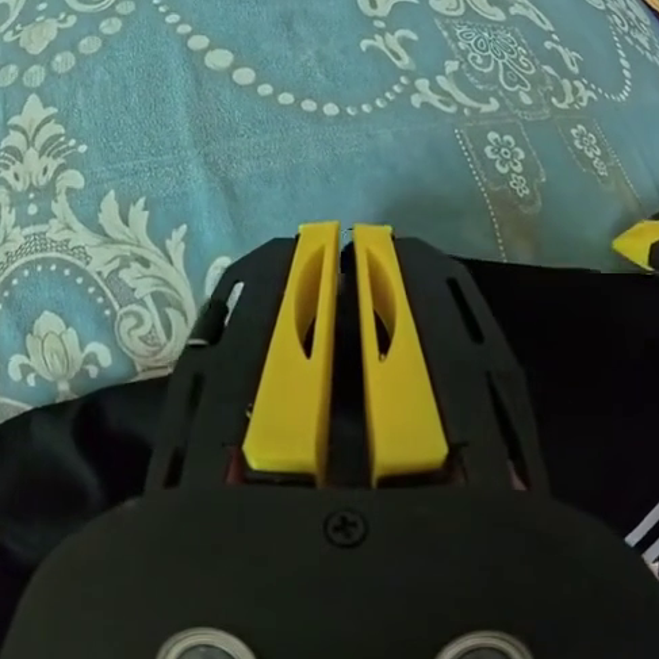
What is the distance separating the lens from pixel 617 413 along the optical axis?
272 millimetres

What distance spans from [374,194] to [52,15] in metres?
0.346

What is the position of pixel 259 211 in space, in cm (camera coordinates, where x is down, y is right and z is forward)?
(-7.9, -4.9, 24.9)

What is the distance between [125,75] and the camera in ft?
0.752

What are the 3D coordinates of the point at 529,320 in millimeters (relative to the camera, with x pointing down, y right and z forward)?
(-2, 146, 257)

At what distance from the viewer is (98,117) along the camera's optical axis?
22.5 centimetres

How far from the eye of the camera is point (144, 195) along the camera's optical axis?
0.232 metres

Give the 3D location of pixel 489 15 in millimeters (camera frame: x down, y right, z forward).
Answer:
(-359, 191, 318)

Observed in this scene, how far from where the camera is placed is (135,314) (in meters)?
0.229

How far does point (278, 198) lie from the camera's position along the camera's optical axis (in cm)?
25.3

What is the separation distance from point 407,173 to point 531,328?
5.98 inches

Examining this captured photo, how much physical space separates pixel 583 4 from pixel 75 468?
33.04 inches

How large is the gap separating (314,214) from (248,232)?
0.159 feet

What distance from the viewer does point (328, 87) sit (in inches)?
10.48

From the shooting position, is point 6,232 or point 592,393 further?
point 592,393

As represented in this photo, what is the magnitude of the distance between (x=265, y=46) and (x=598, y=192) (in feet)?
1.203

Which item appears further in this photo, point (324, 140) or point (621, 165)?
point (621, 165)

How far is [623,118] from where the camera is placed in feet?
1.164

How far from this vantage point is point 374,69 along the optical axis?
10.88 inches

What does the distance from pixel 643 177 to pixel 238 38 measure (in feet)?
1.615

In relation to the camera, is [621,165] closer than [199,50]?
No
